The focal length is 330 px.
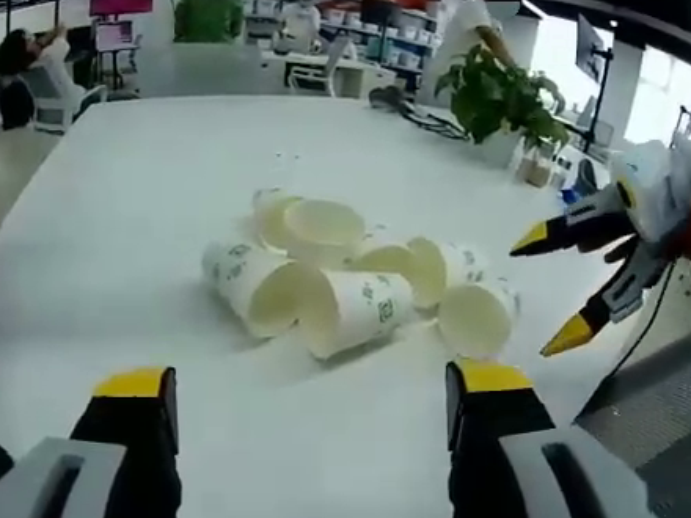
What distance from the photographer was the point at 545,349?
25.0 cm

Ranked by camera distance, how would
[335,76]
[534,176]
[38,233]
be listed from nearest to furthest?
[38,233]
[534,176]
[335,76]

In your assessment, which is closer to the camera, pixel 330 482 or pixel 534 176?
pixel 330 482

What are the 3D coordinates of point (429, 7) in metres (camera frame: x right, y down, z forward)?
(1.620, -4.251, 4.394)

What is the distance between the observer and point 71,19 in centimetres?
225.2

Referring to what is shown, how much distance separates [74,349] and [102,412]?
21.5 cm

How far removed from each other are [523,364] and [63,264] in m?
0.51

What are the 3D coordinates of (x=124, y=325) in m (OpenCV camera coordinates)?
(-0.195, 0.067, 0.247)

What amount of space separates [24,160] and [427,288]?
2.46 metres

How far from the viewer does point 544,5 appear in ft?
11.67

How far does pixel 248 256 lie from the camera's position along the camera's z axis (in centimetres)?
27.2

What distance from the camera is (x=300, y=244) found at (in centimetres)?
27.6

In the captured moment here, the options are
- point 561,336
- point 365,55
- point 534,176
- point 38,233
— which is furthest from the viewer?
point 365,55

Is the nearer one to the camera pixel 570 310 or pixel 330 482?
pixel 330 482

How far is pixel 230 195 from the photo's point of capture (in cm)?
45.6

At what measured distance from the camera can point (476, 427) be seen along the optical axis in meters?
0.08

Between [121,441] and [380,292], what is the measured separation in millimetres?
227

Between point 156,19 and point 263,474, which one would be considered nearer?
point 263,474

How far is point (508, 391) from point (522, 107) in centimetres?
85.5

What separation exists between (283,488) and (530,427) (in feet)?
0.58

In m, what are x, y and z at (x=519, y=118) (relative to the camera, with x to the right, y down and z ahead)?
(0.472, -0.349, 0.734)

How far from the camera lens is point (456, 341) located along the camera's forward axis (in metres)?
0.30

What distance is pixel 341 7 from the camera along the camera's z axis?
4.00 metres
